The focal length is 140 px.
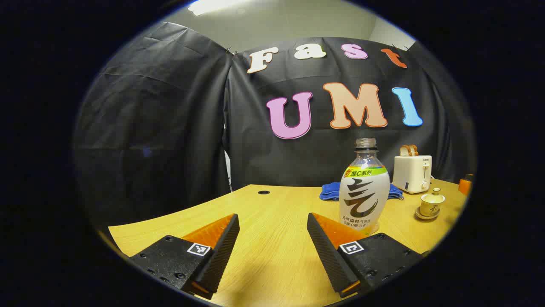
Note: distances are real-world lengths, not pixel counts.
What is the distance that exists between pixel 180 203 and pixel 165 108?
2.016 ft

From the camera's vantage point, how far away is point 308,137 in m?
0.797

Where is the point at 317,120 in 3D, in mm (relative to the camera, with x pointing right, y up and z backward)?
(266, 238, -762)

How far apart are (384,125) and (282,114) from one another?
0.667m

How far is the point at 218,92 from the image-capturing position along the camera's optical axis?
0.869 m

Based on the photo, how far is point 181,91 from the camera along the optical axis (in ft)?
2.001

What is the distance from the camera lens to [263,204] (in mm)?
478

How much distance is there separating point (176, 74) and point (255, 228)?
39.66 inches

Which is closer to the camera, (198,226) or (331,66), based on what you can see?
(198,226)

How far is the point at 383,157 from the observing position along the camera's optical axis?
616 mm

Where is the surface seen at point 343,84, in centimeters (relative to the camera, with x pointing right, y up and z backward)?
(44.0, 51.2, -66.4)

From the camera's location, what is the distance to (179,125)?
2.071ft

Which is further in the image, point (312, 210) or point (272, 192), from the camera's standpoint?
point (272, 192)

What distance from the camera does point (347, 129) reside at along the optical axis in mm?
696

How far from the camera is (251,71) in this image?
938 mm

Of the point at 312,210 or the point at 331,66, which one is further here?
the point at 331,66

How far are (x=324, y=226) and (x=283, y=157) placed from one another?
761mm
